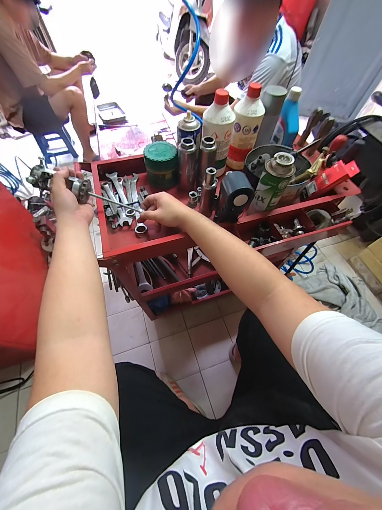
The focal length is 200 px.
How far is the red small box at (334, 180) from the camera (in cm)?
56.5
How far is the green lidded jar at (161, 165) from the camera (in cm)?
60.1
